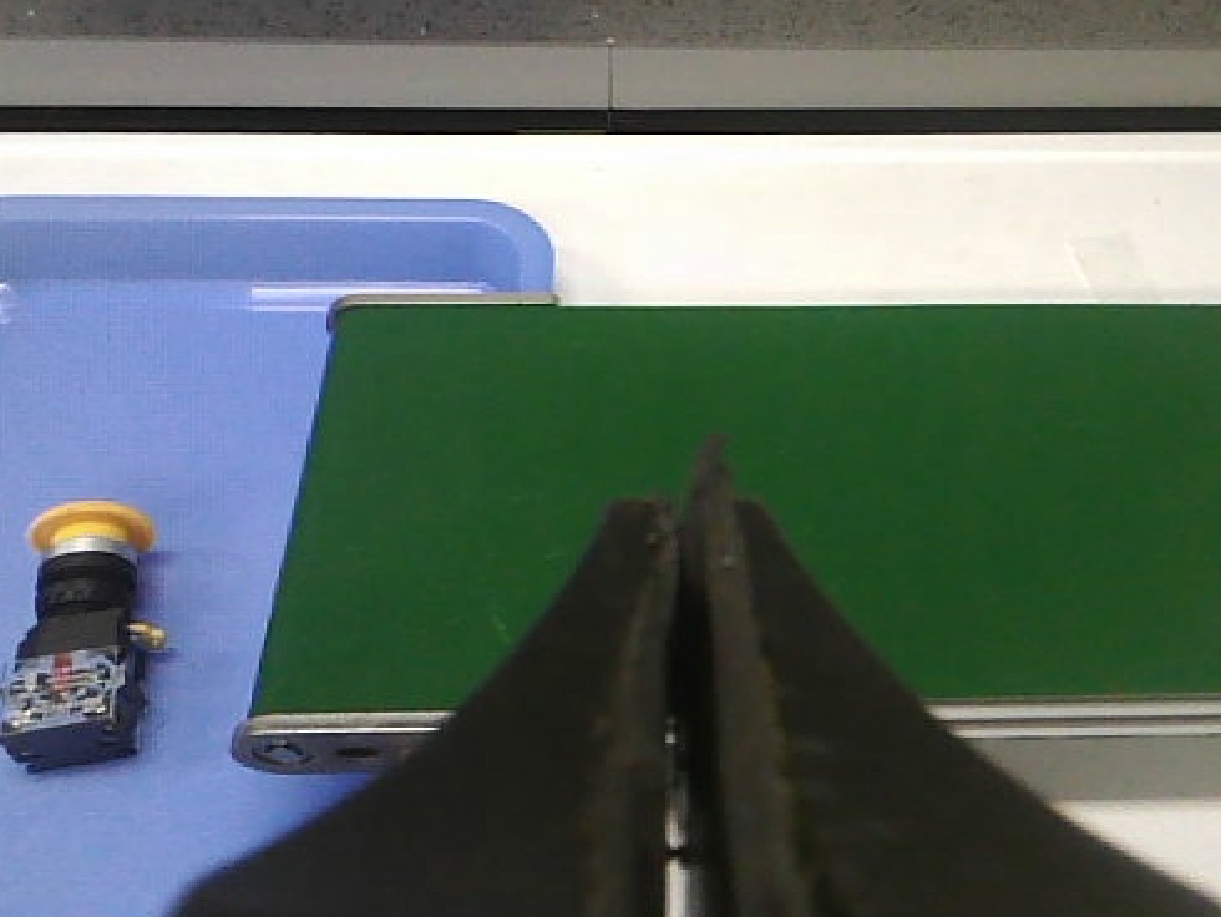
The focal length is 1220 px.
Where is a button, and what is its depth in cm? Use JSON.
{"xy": [80, 629], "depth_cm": 37.6}
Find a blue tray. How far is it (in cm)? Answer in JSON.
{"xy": [38, 355], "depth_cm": 48.3}
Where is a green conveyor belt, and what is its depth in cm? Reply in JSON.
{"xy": [935, 492], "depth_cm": 38.5}
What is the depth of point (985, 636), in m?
0.35
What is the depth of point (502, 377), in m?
0.41
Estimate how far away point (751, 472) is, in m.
0.39
